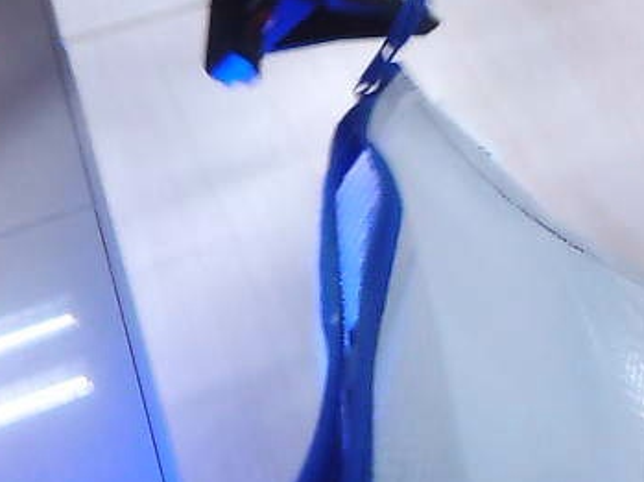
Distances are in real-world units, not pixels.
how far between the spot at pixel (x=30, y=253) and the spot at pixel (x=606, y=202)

The distance is about 105.8 cm.

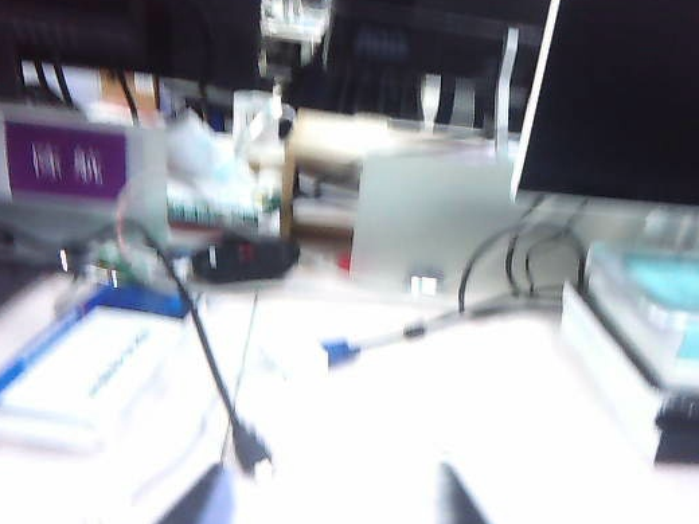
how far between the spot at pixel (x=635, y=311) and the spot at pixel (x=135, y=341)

The distance is about 42.4 cm.

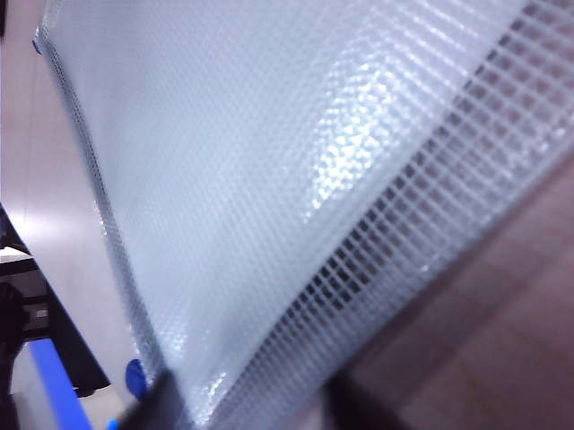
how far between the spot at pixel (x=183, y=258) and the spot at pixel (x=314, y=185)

The distance is about 6.9 cm.

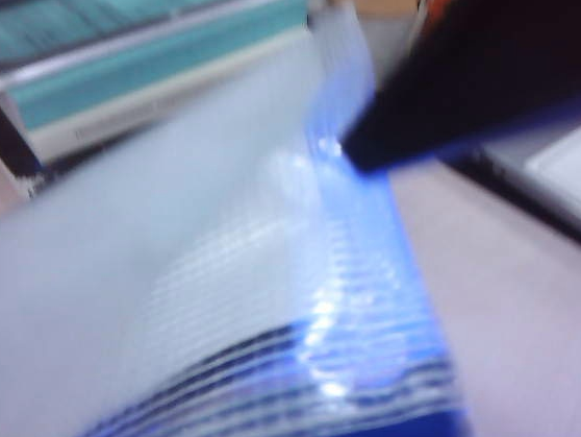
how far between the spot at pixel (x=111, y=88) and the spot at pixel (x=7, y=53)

The distance is about 7.4 cm.

